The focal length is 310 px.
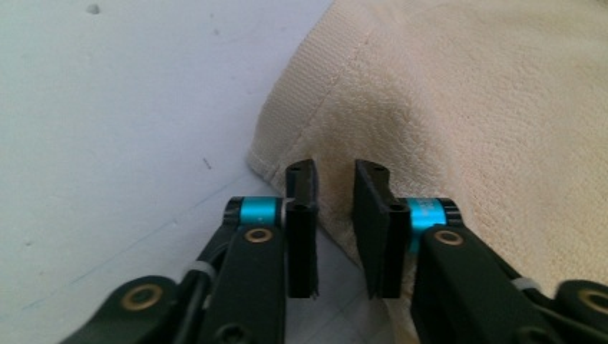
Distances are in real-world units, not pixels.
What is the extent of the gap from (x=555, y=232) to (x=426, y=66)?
0.292ft

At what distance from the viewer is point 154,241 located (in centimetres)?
10.1

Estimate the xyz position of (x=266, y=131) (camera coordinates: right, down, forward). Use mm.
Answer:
(-12, -13, 99)

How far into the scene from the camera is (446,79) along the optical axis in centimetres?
14.9

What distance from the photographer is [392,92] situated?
0.10 metres

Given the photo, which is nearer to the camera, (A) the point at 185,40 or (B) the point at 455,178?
(B) the point at 455,178

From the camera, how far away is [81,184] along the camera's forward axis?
0.11m

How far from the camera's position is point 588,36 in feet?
0.58

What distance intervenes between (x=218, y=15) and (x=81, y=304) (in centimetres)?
13.3

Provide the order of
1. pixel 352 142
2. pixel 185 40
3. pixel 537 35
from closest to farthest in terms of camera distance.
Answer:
pixel 352 142, pixel 185 40, pixel 537 35

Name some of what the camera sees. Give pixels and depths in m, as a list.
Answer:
- cream towel (465, 108): 0.141 m

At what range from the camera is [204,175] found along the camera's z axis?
11.3 cm

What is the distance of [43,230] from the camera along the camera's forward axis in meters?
0.10

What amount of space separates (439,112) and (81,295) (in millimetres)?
148

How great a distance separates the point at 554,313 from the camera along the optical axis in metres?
0.06

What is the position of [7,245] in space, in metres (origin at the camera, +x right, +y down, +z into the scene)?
(-0.092, 0.023, 0.096)
